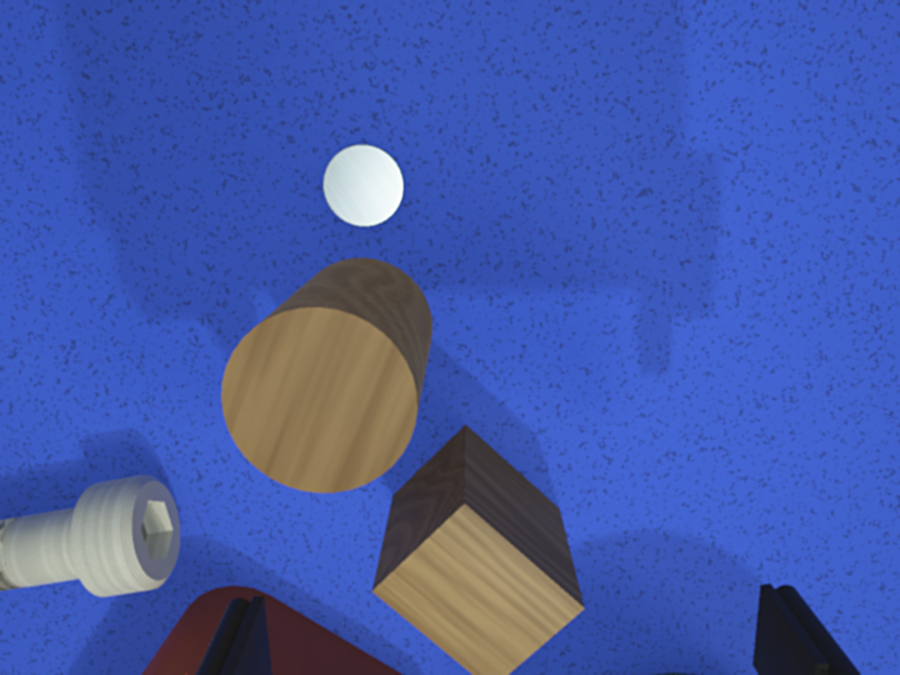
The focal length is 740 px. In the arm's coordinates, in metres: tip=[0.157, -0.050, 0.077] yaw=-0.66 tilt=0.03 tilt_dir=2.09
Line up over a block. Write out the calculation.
Block: pixel (478, 559)
Spot straight below the gripper: (505, 559)
Gap right in the picture ≈ -0.006 m
Gap up in the picture ≈ 0.001 m
Picture right, in the arm's axes = (cos(yaw), sin(yaw)) = (cos(-0.66), sin(-0.66)) = (0.790, -0.613)
Picture up, in the arm's axes = (-sin(yaw), cos(yaw)) = (0.613, 0.790)
Move = gap right * picture right + gap up * picture up = -0.006 * (0.790, -0.613) + 0.001 * (0.613, 0.790) = (-0.004, 0.004) m
New position = tip + move = (0.157, -0.050) + (-0.004, 0.004) = (0.153, -0.046) m
Distance to move = sqrt((-0.004)^2 + 0.004^2) = 0.006 m
Lined up already (within 0.02 m)? 0.006 < 0.02, so yes
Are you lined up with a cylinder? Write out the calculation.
Cylinder: pixel (331, 378)
Spot straight below the gripper: (505, 559)
Gap right in the picture ≈ -0.034 m
Gap up in the picture ≈ 0.048 m
Picture right, in the arm's axes = (cos(yaw), sin(yaw)) = (cos(-0.66), sin(-0.66)) = (0.790, -0.613)
Picture up, in the arm's axes = (-sin(yaw), cos(yaw)) = (0.613, 0.790)
Move = gap right * picture right + gap up * picture up = -0.034 * (0.790, -0.613) + 0.048 * (0.613, 0.790) = (0.003, 0.059) m
New position = tip + move = (0.157, -0.050) + (0.003, 0.059) = (0.160, 0.009) m
Distance to move = sqrt(0.003^2 + 0.059^2) = 0.059 m
Lined up (within 0.02 m)? 0.059 >= 0.02, so no
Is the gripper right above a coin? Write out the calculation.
Coin: pixel (363, 185)
Spot straight below the gripper: (505, 559)
Gap right in the picture ≈ -0.035 m
Gap up in the picture ≈ 0.082 m
Picture right, in the arm's axes = (cos(yaw), sin(yaw)) = (cos(-0.66), sin(-0.66)) = (0.790, -0.613)
Picture up, in the arm's axes = (-sin(yaw), cos(yaw)) = (0.613, 0.790)
Move = gap right * picture right + gap up * picture up = -0.035 * (0.790, -0.613) + 0.082 * (0.613, 0.790) = (0.023, 0.086) m
New position = tip + move = (0.157, -0.050) + (0.023, 0.086) = (0.180, 0.036) m
Distance to move = sqrt(0.023^2 + 0.086^2) = 0.089 m
Lined up (within 0.02 m)? 0.089 >= 0.02, so no
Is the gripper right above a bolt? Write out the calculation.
Bolt: pixel (96, 540)
Spot straight below the gripper: (505, 559)
Gap right in the picture ≈ -0.104 m
Gap up in the picture ≈ -0.005 m (measured in the arm's xy plane; from this camera angle, the point appears above the landing spot)
Picture right, in the arm's axes = (cos(yaw), sin(yaw)) = (cos(-0.66), sin(-0.66)) = (0.790, -0.613)
Picture up, in the arm's axes = (-sin(yaw), cos(yaw)) = (0.613, 0.790)
Move = gap right * picture right + gap up * picture up = -0.104 * (0.790, -0.613) + (-0.005) * (0.613, 0.790) = (-0.085, 0.060) m
New position = tip + move = (0.157, -0.050) + (-0.085, 0.060) = (0.072, 0.010) m
Distance to move = sqrt((-0.085)^2 + 0.060^2) = 0.104 m
Lined up (within 0.02 m)? 0.104 >= 0.02, so no
